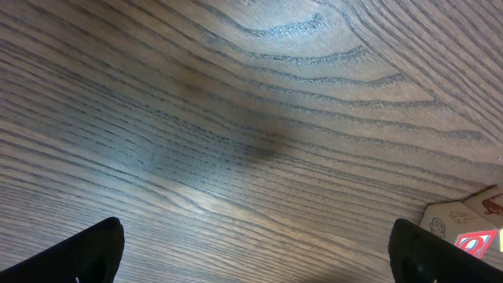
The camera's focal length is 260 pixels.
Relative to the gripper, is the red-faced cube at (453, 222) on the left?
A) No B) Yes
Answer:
A)
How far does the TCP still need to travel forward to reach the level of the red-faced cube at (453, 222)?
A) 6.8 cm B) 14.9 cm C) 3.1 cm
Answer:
A)
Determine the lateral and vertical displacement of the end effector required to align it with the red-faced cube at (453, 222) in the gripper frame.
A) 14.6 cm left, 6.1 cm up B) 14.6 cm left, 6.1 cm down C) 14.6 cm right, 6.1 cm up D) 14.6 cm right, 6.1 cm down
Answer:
D)
